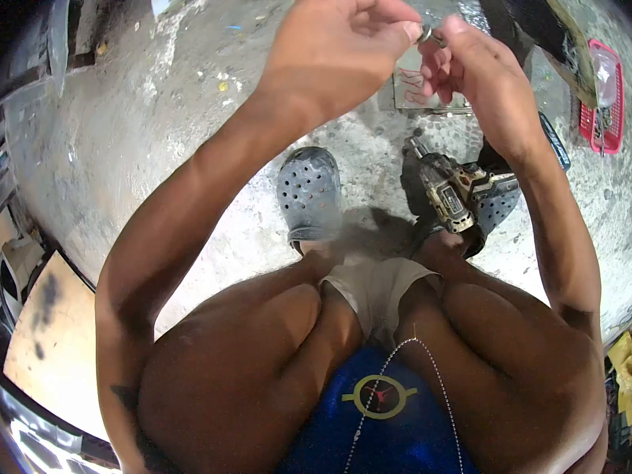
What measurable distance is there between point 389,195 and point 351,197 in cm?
7.1

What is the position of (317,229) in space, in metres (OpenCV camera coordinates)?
(0.002, -0.013, 0.412)

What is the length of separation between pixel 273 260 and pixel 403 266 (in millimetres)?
361

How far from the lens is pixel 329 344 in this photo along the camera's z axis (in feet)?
0.738

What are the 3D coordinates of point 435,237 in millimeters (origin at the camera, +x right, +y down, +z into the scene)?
(215, -1, 402)

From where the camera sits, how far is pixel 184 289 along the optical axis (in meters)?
0.824

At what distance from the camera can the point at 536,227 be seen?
0.177m

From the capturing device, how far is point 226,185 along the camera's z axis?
147 mm

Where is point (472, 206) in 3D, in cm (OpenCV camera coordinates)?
(23.0, -4.9, 30.4)

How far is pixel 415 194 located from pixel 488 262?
11.18 inches

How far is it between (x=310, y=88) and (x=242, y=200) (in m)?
0.424

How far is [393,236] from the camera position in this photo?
494 mm

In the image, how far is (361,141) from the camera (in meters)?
0.377

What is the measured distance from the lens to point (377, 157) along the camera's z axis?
39.3 cm

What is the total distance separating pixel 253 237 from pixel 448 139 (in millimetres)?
463

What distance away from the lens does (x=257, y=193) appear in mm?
485

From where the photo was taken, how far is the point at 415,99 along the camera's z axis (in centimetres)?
28.5

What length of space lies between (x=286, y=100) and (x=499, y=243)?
551 millimetres
